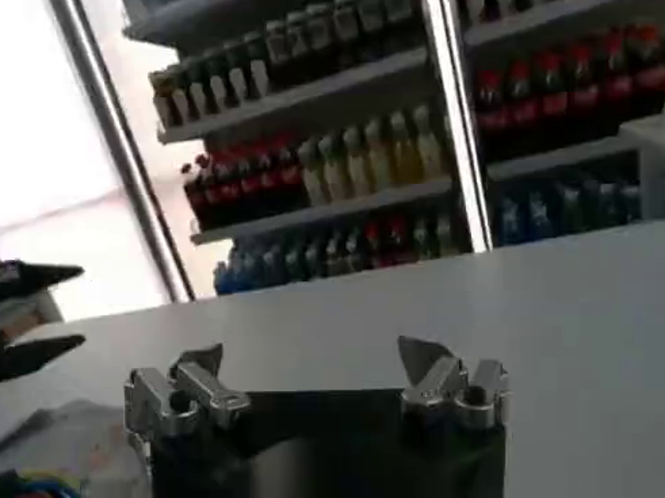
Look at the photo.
So how far away from us is pixel x=312, y=257 in this picture? (in meters)
Answer:
1.50
how much further is pixel x=249, y=180 than pixel x=604, y=130 from the cam
(in meters)
Answer:
0.26
In terms of distance from the camera, does pixel x=434, y=119 exceed pixel x=186, y=283?
Answer:
No
which one closer to camera, pixel x=339, y=330 or pixel x=461, y=96?
Answer:
pixel x=339, y=330
distance from pixel x=434, y=119 to pixel x=249, y=180? (in meters)
Answer:
0.60
I need the actual distance from pixel x=461, y=96 to pixel x=604, y=130, not the on-screen one. (in meters)
Answer:
0.40
